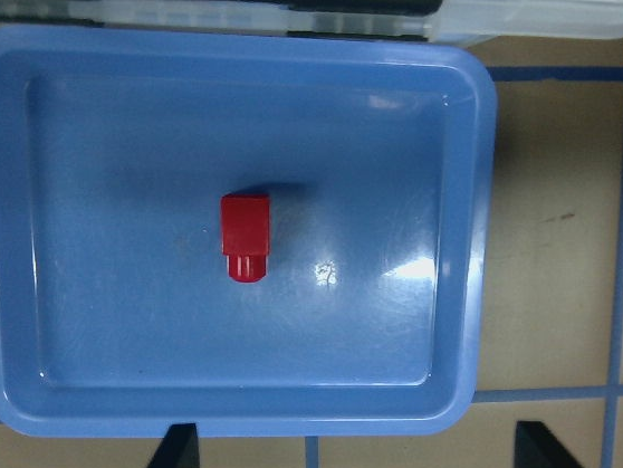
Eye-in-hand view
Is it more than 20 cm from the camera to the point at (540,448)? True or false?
false
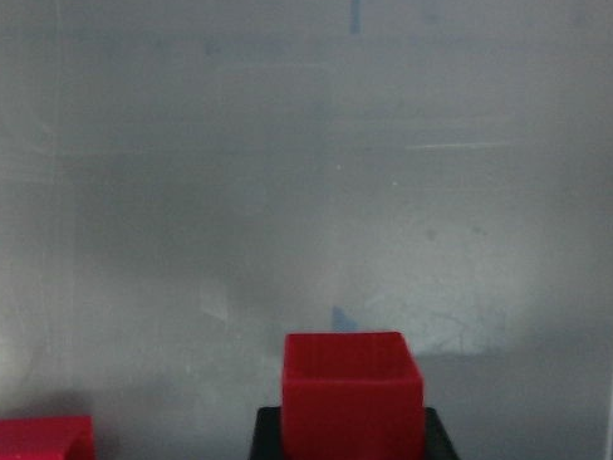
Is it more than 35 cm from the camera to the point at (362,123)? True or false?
false
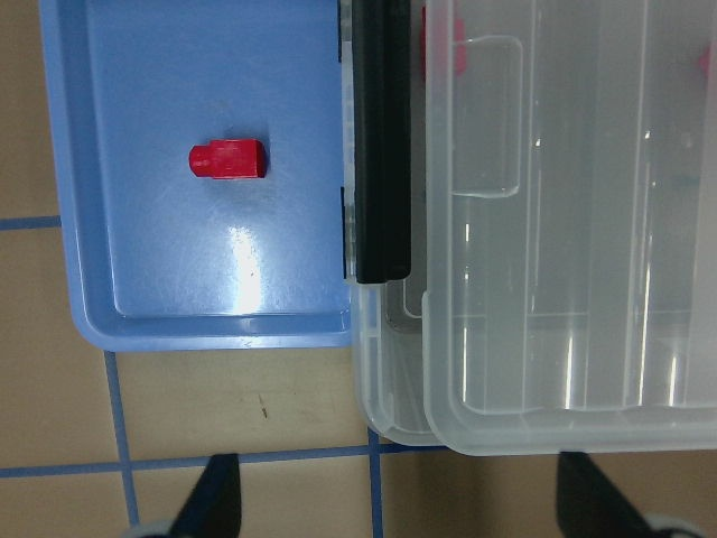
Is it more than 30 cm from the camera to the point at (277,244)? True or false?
true
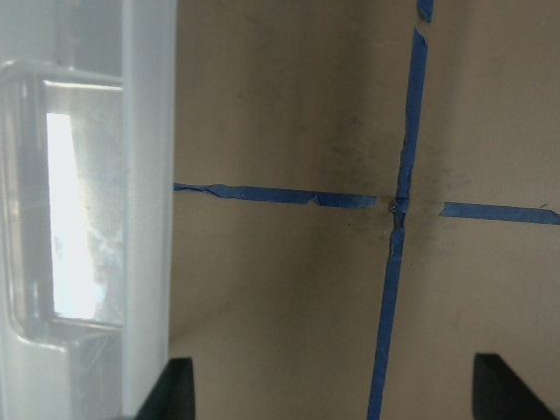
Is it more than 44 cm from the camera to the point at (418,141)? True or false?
false
